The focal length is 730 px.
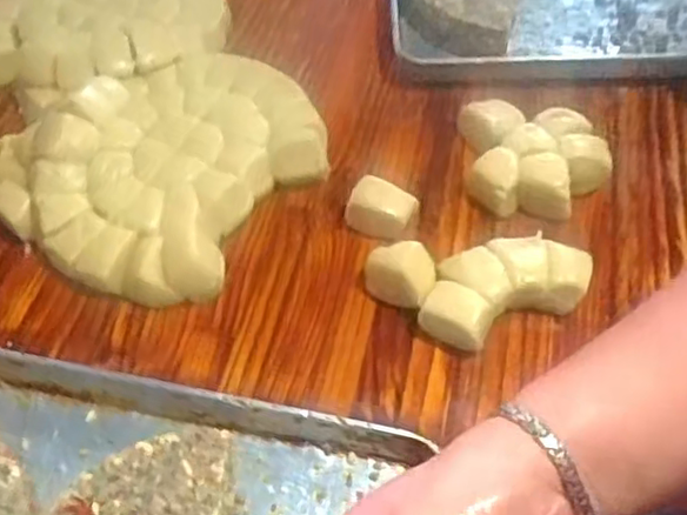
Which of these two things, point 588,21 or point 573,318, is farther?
point 588,21

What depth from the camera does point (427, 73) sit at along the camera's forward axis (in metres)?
0.880

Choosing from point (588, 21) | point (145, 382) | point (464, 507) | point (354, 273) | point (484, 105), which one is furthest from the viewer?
point (588, 21)

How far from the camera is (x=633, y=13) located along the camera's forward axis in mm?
985

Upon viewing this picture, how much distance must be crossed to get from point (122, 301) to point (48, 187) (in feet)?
0.471

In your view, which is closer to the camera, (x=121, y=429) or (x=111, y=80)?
(x=121, y=429)

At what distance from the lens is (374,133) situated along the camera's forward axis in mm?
854

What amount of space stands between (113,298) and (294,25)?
49.4cm

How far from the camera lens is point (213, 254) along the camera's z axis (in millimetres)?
714

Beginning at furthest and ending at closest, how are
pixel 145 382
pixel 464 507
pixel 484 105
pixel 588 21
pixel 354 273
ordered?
1. pixel 588 21
2. pixel 484 105
3. pixel 354 273
4. pixel 145 382
5. pixel 464 507

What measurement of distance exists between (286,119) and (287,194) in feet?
0.281

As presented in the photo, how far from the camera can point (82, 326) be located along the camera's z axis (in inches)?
28.12

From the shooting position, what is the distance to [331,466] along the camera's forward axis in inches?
25.80

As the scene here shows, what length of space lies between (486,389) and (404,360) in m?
0.078

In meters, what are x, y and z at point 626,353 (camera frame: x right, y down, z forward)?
(0.127, 0.043, 0.339)

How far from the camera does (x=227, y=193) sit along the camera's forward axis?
0.752m

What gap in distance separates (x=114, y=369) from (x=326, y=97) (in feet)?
1.329

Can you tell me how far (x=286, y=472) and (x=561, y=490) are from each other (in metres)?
0.378

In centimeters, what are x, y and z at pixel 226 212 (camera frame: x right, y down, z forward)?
(-12.0, -4.6, 74.6)

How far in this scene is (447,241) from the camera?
2.472 ft

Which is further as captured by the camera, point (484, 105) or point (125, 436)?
point (484, 105)

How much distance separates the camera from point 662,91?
0.878m

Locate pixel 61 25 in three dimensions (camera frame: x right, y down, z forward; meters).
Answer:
(-0.367, -0.303, 0.936)
